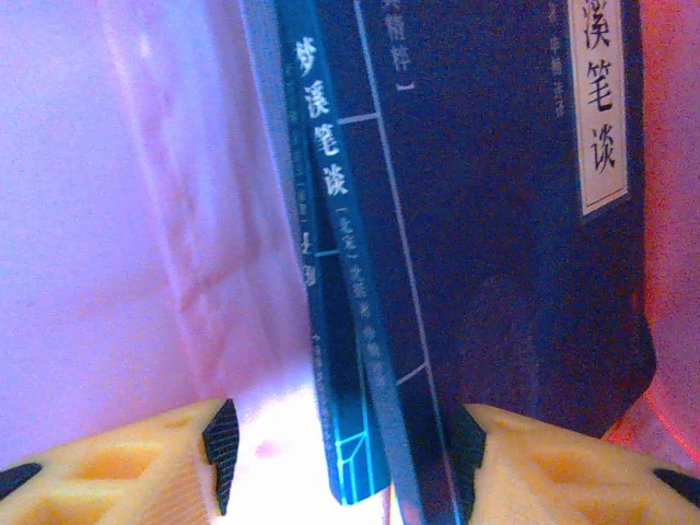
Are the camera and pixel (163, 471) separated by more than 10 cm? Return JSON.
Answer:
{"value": false}
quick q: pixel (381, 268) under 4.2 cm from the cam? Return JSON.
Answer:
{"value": false}
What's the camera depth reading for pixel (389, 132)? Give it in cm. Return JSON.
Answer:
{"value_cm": 8.6}
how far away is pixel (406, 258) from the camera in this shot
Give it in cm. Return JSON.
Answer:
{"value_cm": 9.1}
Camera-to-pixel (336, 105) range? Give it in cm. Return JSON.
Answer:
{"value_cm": 7.8}
